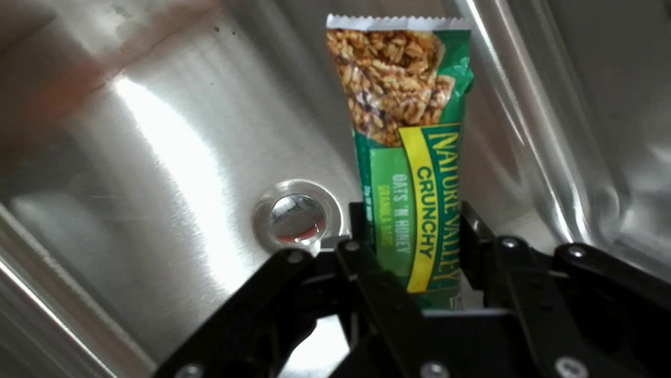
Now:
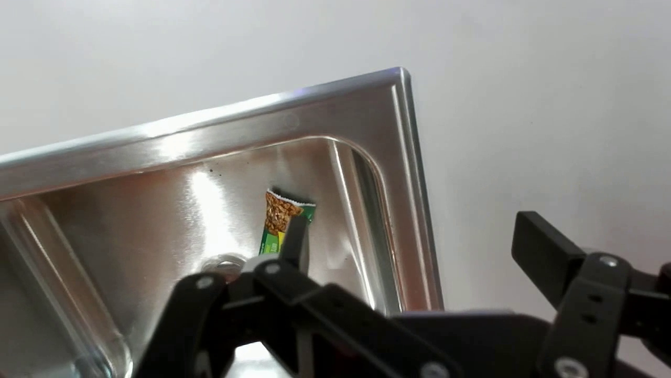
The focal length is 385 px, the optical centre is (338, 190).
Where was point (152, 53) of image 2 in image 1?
out of view
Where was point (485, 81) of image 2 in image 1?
out of view
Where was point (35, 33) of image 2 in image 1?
out of view
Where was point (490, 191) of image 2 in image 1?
out of view
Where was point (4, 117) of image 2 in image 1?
out of view
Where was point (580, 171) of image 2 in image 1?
out of view
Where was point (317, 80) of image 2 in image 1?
out of view
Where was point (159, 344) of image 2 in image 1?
on the gripper
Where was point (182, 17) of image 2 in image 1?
out of view
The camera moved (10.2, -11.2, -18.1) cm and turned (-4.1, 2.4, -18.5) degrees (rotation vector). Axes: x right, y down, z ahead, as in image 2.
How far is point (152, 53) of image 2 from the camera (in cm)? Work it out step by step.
Match in image 1: out of view, so can't triangulate
Depth ≈ 27.3 cm
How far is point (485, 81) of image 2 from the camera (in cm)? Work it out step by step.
Match in image 1: out of view, so can't triangulate
Depth ≈ 26.8 cm
